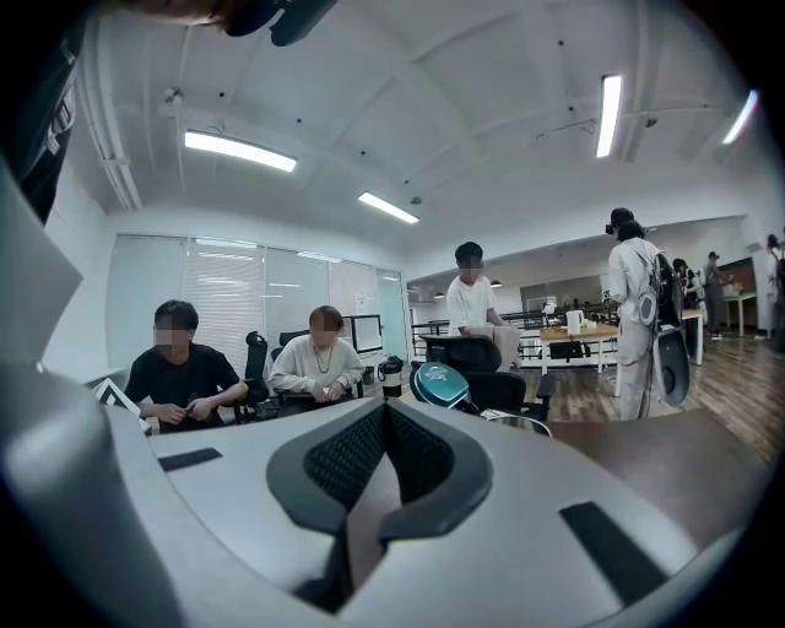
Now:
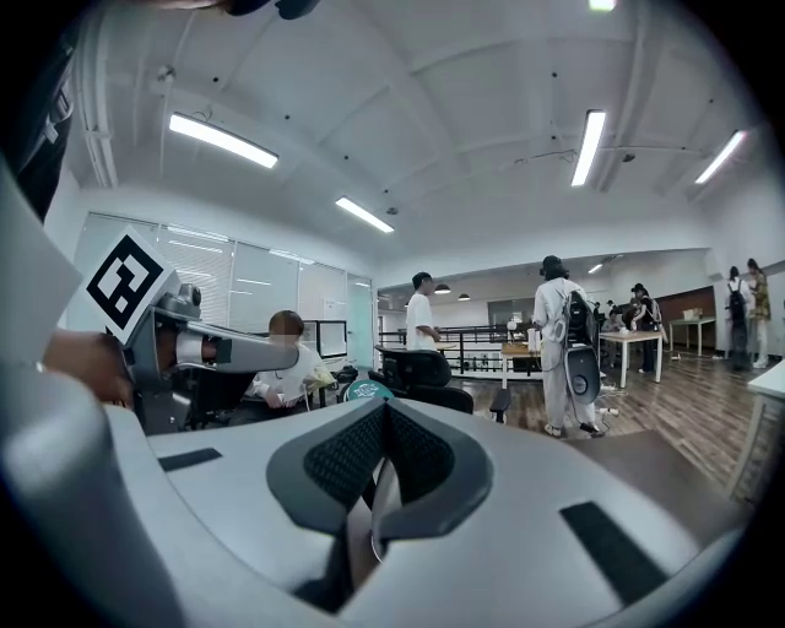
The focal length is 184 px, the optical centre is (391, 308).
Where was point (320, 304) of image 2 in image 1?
[352, 301]
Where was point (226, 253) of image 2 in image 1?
[256, 259]
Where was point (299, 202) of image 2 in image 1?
[322, 203]
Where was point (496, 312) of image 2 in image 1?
[529, 297]
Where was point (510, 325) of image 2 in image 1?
[548, 310]
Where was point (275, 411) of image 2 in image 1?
[317, 406]
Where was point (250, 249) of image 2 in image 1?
[280, 253]
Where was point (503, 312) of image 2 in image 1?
[536, 297]
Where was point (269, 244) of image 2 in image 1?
[297, 247]
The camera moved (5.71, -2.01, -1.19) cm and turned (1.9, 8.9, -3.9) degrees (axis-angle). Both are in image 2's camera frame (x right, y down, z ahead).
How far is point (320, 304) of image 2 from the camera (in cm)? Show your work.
Same point in image 1: (352, 301)
Lens distortion: small
Without the rotation = (352, 301) rotated by (-1.9, -8.9, 3.9) degrees = (321, 303)
Shift in x = 321 - 320 = 1 px, too small to triangulate
Depth by eye ≈ 324.5 cm
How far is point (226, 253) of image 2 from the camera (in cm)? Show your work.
Same point in image 1: (256, 259)
Lens distortion: too large to triangulate
Depth by eye ≈ 204.5 cm
